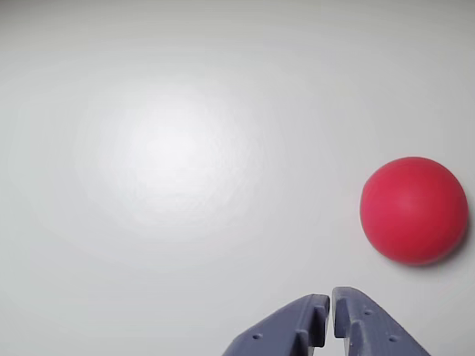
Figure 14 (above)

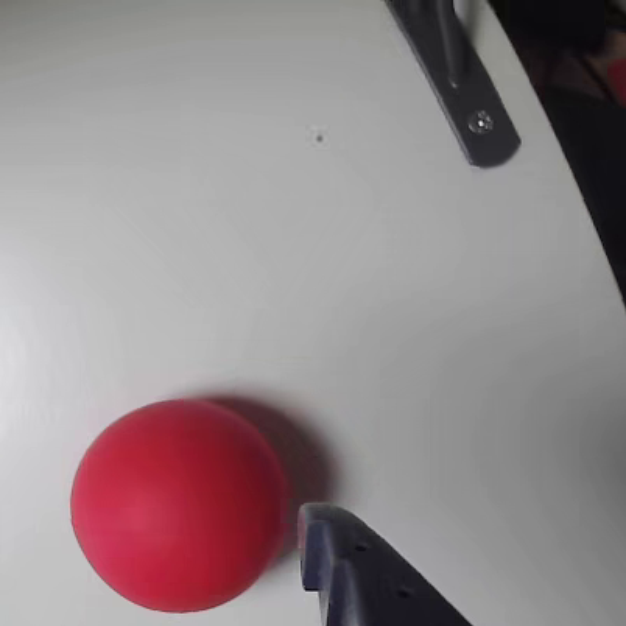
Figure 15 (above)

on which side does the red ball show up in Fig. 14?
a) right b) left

a) right

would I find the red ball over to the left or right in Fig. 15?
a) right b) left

b) left

